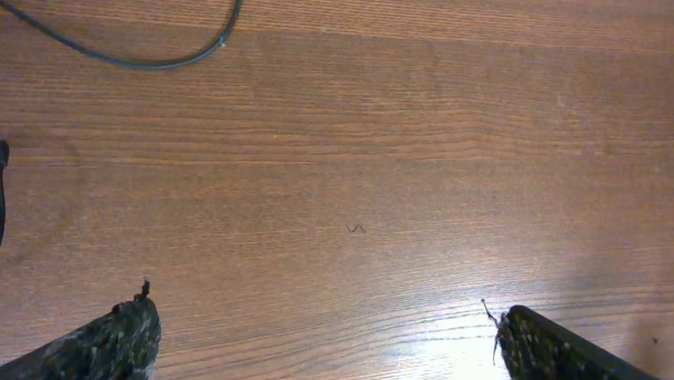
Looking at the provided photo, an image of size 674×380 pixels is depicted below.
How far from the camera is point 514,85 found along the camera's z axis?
336mm

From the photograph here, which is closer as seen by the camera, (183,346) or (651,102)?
(183,346)

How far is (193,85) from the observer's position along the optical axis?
27.1cm

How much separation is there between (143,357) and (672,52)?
1.758 feet

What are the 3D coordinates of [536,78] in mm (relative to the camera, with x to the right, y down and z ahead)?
(191, -107, 342)

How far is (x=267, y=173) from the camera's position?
0.282 m

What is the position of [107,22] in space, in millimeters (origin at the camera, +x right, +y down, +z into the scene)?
(-165, -120, 258)

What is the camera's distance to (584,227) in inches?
13.87

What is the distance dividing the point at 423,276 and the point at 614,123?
25.7 centimetres

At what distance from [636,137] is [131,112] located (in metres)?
0.473

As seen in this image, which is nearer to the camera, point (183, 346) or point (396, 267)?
point (183, 346)

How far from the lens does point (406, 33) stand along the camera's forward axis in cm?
31.2

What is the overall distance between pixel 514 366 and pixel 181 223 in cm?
23.8

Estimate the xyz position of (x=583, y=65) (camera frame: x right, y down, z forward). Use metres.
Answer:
(0.245, -0.124, 0.355)

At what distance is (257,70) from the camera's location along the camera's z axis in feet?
0.925

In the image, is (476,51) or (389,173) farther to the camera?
(476,51)

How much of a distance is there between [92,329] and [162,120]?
0.223 meters

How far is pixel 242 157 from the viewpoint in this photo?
0.913 ft

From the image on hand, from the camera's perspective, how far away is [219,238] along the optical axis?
273 mm

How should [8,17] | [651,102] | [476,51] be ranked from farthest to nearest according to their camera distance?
[651,102]
[476,51]
[8,17]

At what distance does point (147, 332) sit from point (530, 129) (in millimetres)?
352

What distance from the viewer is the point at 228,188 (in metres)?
0.275

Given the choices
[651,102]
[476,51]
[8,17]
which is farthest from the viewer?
[651,102]
